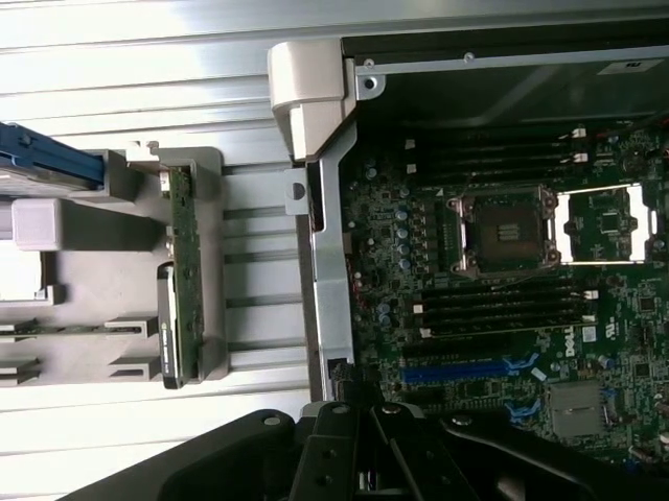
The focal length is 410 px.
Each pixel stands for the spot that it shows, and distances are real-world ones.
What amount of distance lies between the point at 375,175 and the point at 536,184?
0.459ft

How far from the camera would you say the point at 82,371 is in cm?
36.4

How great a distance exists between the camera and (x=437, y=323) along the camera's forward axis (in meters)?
0.348

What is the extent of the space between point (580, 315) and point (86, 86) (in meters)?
0.480

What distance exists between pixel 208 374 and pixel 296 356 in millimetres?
77

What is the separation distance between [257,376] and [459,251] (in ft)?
0.690

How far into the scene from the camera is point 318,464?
0.264 ft

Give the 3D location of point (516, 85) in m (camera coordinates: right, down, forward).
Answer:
(0.115, -0.107, 0.256)

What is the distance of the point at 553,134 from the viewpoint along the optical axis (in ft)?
1.147

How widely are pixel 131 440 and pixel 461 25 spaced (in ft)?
1.579

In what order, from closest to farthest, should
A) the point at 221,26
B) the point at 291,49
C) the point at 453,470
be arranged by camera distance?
the point at 453,470 < the point at 291,49 < the point at 221,26

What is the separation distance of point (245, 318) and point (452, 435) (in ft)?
0.963

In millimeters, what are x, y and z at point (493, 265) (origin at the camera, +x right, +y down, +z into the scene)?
(138, 9, 353)

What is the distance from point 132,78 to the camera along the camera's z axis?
367mm

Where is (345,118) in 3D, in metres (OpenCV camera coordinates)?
(0.006, -0.068, 0.205)

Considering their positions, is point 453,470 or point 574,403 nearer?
point 453,470

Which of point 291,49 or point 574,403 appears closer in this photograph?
point 291,49

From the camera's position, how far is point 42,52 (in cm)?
36.5

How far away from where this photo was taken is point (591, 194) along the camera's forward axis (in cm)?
35.6

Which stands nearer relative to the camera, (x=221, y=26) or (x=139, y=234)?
(x=139, y=234)

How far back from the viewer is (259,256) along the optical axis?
370 millimetres

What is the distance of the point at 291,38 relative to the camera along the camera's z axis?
366 millimetres

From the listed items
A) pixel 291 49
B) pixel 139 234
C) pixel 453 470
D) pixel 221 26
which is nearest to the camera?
pixel 453 470
